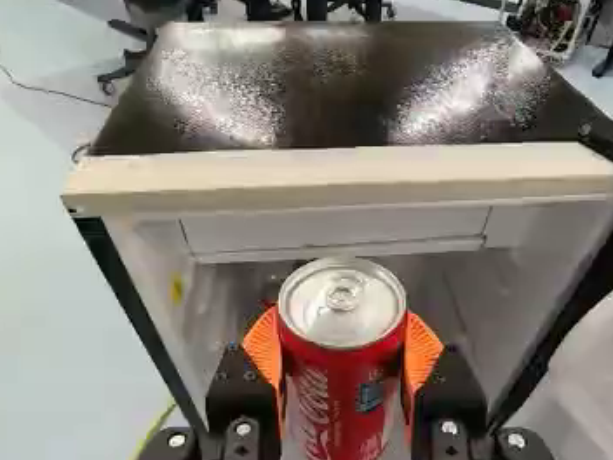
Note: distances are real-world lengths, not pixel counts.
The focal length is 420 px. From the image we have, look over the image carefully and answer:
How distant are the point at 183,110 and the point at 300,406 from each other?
316 mm

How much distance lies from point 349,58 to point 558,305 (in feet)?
1.19

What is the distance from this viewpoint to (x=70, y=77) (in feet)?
8.22

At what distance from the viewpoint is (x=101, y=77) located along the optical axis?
7.551ft

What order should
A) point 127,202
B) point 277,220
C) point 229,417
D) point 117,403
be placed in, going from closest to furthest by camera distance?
point 229,417 < point 127,202 < point 277,220 < point 117,403

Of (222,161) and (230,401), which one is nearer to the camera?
(230,401)

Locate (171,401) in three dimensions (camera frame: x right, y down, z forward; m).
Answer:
(-0.326, 0.420, 1.017)

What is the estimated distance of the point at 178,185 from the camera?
12.43 inches

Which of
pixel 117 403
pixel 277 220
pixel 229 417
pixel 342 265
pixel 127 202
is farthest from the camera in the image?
pixel 117 403

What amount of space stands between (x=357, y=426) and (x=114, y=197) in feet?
0.77

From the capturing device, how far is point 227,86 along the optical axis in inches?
17.79

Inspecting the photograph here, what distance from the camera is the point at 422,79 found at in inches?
18.06

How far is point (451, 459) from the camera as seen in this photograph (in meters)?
0.11

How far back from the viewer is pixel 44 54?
9.075 feet

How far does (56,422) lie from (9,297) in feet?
1.61

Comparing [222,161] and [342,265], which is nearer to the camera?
[342,265]

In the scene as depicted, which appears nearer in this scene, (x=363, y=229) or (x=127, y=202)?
(x=127, y=202)

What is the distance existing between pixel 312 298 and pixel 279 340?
23 millimetres

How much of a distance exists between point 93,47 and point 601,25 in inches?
132.72

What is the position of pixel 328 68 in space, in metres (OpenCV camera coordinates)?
(0.026, -0.180, 0.483)

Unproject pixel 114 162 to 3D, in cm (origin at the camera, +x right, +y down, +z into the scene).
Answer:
(-14.8, -5.1, 34.3)

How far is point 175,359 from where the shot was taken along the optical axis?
0.46m

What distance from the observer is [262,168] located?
1.088 ft
